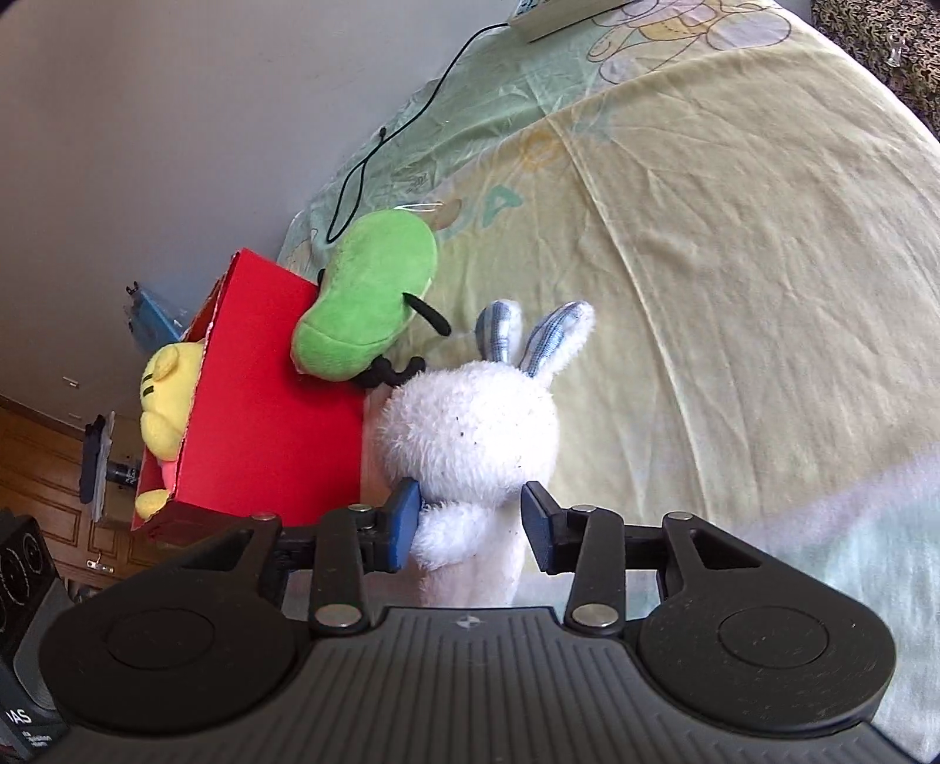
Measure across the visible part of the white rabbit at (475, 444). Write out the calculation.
True span ≈ 6.2 cm
Opposite edges: (380, 418), (554, 467)
Span in pixels = √((554 - 380)² + (467 - 418)²) = 181 px
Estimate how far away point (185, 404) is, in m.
0.30
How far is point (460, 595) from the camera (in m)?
0.13
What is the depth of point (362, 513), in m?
0.10
